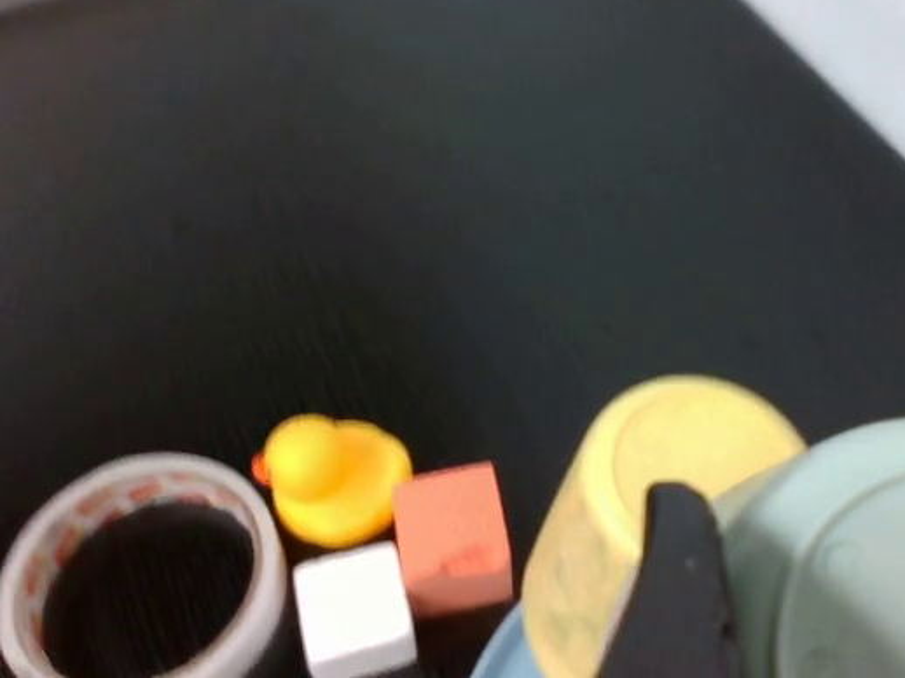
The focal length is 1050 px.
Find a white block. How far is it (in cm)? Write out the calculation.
Location: (355, 617)
Edges: (300, 625), (406, 602)
Apparent size = √((406 − 300)² + (625 − 602)²) = 108 px
Physical size ≈ 3.6 cm
Distance from the camera = focal length × physical size ÷ apparent size = 1050 × 3.6 ÷ 108 = 35.0 cm
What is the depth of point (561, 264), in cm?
50.4
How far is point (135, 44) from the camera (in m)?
0.598
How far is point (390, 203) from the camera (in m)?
0.527
